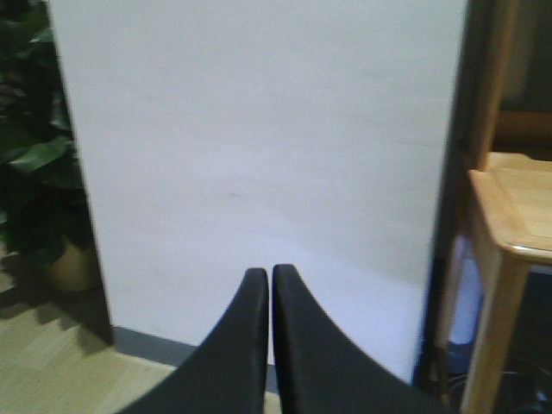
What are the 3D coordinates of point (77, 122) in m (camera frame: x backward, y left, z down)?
(-1.085, 0.479, -0.166)

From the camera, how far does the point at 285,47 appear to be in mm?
856

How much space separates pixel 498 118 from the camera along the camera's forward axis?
3.262 ft

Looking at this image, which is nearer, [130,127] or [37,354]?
[130,127]

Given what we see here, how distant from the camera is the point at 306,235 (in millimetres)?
1012

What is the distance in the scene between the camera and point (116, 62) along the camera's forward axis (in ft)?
3.225

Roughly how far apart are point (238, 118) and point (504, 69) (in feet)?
1.708

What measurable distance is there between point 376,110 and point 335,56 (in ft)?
0.443

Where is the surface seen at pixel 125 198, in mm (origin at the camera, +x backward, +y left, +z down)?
(-1140, 377, 27)

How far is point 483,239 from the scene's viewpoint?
0.714 meters

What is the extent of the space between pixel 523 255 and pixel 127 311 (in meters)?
1.101

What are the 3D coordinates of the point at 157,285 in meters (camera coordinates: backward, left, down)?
(-1.229, 0.314, 0.277)

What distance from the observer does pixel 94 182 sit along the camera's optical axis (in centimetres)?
114.7

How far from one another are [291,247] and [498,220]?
0.491m

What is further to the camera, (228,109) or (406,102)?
(228,109)

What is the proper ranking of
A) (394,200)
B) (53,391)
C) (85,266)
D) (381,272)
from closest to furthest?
(394,200) < (381,272) < (53,391) < (85,266)

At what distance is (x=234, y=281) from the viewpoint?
113.7 cm

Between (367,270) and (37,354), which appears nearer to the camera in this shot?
(367,270)

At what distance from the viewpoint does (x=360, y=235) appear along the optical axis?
96.9 centimetres

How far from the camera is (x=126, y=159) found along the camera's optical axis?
3.564 ft

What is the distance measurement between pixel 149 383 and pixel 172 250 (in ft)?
1.453

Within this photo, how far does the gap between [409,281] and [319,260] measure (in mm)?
208

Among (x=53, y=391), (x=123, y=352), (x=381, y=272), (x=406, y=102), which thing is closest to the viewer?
(x=406, y=102)
